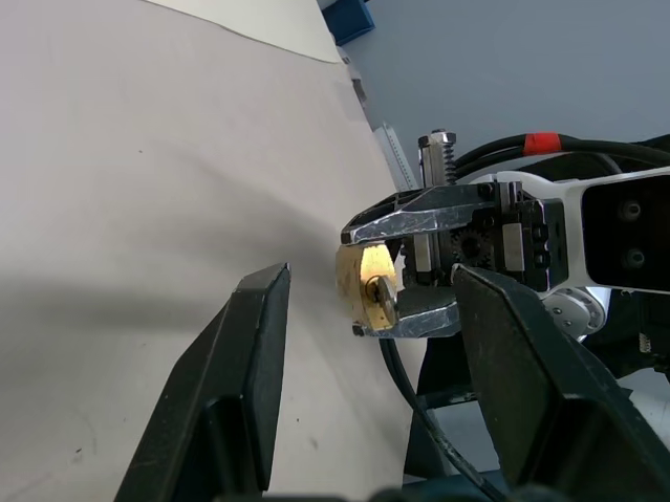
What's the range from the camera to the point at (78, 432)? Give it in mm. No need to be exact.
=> 127 mm
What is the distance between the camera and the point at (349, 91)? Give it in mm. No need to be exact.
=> 604 mm
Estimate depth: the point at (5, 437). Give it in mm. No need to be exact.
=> 110 mm
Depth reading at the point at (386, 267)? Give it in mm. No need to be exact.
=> 130 mm
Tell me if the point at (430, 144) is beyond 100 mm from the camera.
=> yes
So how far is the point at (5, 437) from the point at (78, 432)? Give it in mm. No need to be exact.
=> 20 mm
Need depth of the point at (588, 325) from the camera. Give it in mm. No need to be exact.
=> 267 mm
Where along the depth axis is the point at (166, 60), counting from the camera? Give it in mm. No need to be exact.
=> 235 mm
